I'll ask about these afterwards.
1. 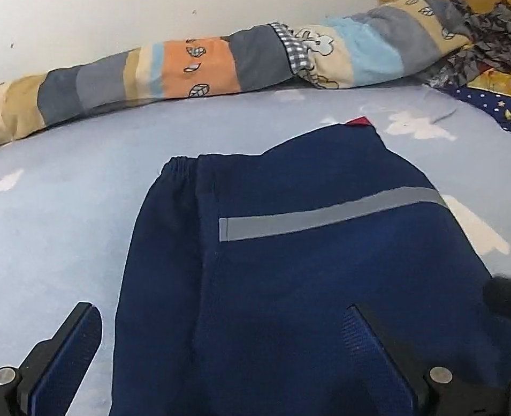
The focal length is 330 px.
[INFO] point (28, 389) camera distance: 57 mm.
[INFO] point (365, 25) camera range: 774 mm.
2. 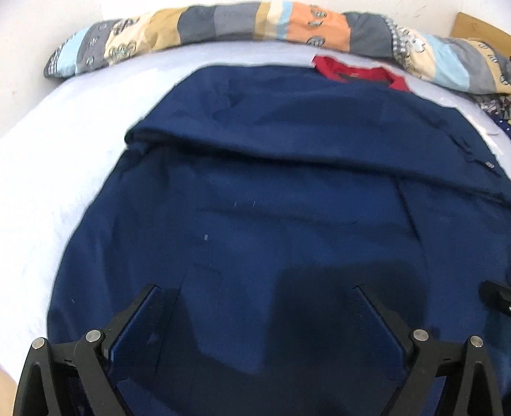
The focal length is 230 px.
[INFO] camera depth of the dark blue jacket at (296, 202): 161 mm.
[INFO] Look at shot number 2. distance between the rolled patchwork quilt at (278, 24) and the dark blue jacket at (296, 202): 582 mm.
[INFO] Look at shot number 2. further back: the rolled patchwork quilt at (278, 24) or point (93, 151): The rolled patchwork quilt at (278, 24).
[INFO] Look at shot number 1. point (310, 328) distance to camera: 210 mm.
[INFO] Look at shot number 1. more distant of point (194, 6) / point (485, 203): Point (194, 6).
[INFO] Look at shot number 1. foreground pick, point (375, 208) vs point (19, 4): Point (375, 208).
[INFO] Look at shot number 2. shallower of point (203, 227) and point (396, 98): Point (203, 227).
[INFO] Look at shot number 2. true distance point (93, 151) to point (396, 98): 376 mm.
